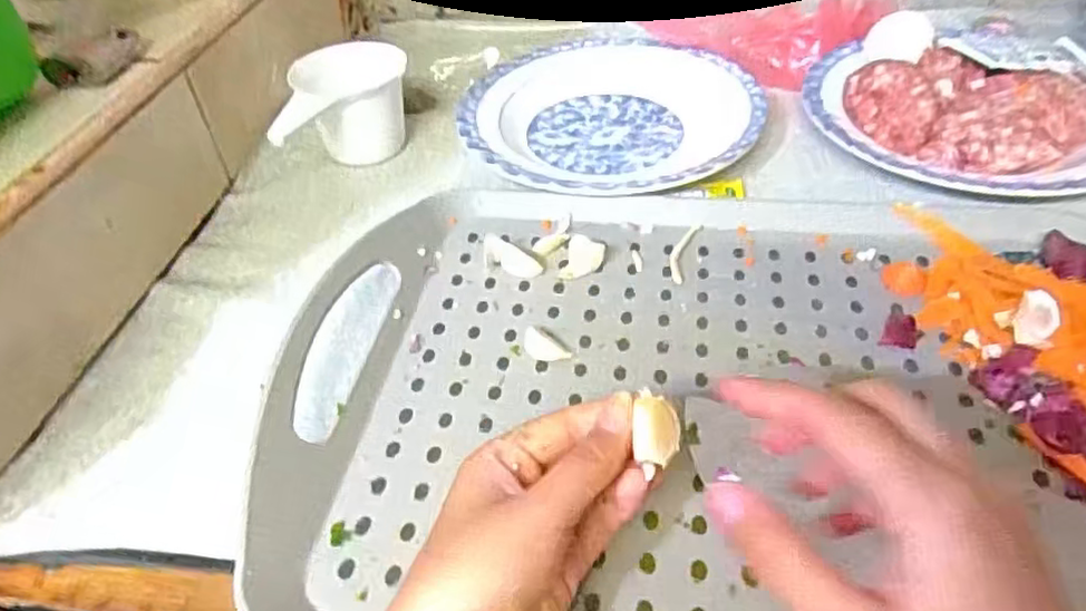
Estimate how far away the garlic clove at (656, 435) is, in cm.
26.8
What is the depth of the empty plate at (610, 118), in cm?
53.9
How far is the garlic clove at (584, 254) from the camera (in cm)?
44.1
